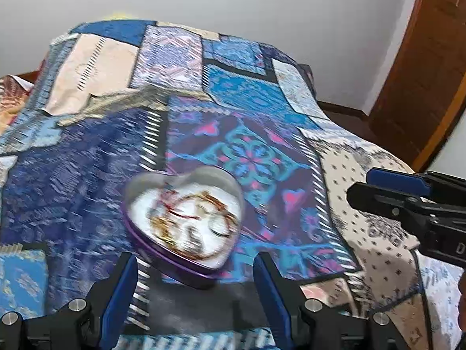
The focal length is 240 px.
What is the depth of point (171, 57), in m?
0.56
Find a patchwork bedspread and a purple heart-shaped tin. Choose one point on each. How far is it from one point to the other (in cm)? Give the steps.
Patchwork bedspread: pixel (255, 71), depth: about 61.4 cm
Purple heart-shaped tin: pixel (185, 218), depth: about 18.6 cm
Difference across the image: about 40.7 cm
Depth difference = 61.4 - 18.6 = 42.8 cm
Straight-line distance = sqrt(difference across the image^2 + depth difference^2) = sqrt(40.7^2 + 42.8^2) = 59.1 cm
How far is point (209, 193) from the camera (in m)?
0.21
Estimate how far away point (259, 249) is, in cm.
20.4
